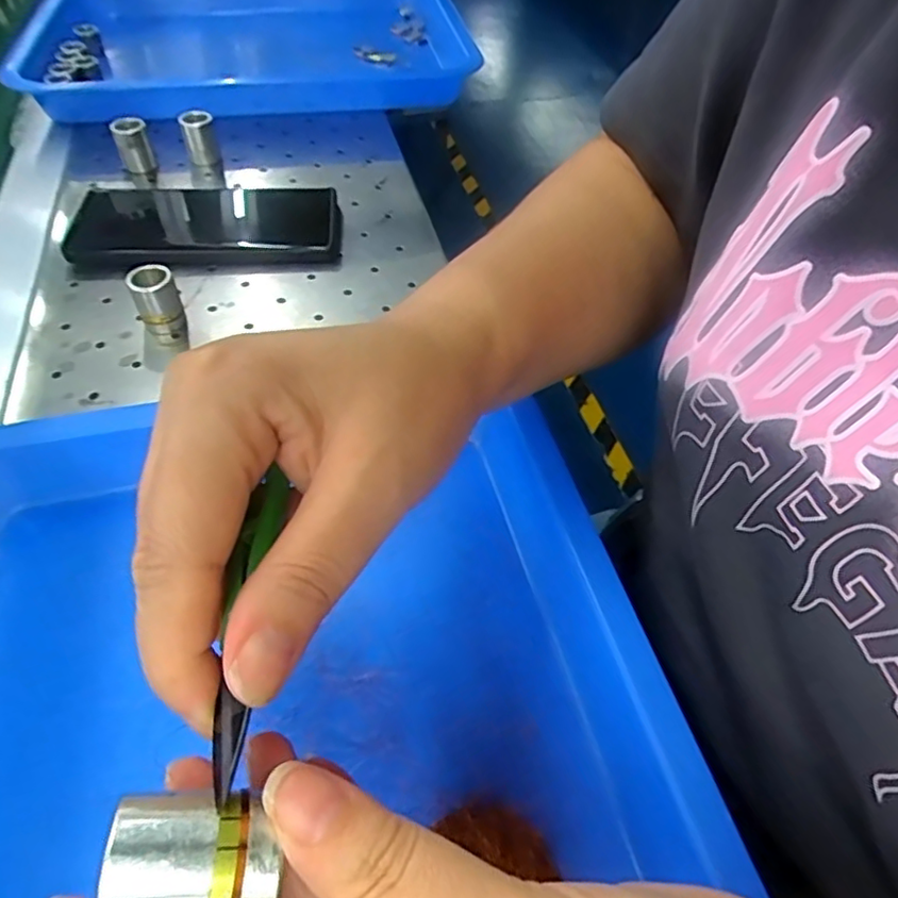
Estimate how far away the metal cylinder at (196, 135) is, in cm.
47.5
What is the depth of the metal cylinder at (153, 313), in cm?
34.9
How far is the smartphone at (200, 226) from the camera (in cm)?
42.1
